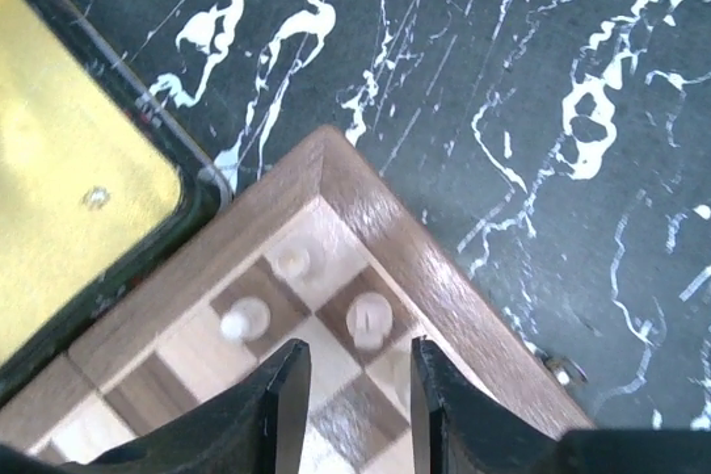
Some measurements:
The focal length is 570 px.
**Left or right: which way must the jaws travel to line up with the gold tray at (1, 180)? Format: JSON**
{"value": "left"}

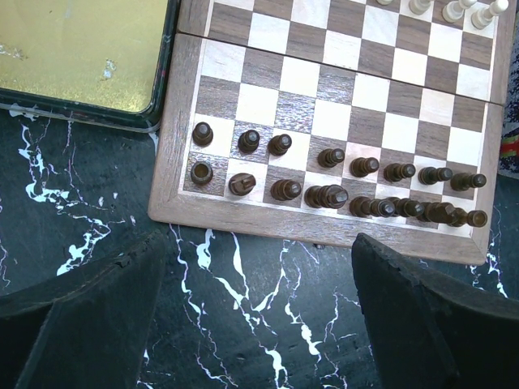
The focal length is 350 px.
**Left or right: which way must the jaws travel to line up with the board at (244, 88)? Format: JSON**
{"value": "left"}

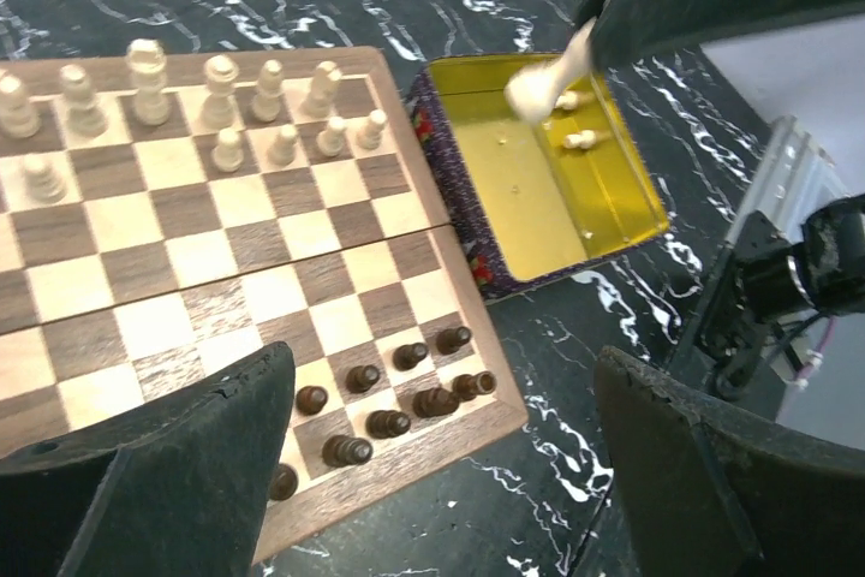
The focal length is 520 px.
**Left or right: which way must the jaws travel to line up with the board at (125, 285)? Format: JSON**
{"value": "left"}

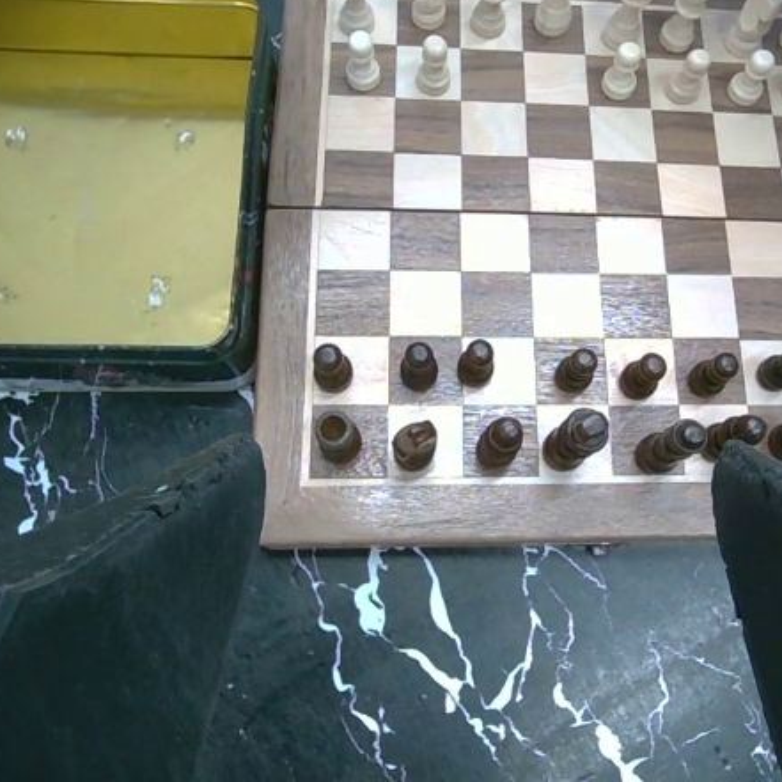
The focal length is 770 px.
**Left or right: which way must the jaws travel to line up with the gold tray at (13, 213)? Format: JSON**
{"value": "left"}

